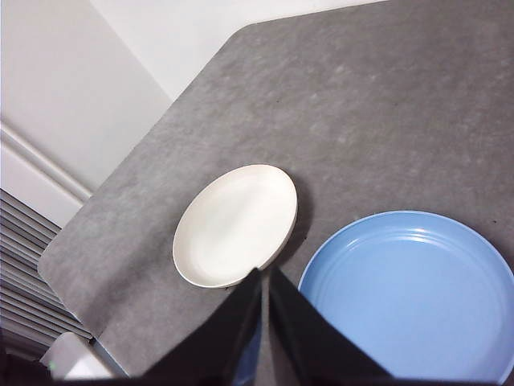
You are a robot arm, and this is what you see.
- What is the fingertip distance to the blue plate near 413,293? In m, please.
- Estimated at 0.281 m.
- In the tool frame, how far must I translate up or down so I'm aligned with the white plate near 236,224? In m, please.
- It's 0.162 m down.
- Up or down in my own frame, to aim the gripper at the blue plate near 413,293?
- The gripper should go down.
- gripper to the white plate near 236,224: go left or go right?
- Left, as far as I can tell.
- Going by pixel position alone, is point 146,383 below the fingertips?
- Yes.
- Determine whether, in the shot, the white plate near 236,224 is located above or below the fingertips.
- In the shot, the white plate near 236,224 is above the fingertips.
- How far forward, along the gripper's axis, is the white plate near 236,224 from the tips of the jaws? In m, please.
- That'd be 0.367 m.
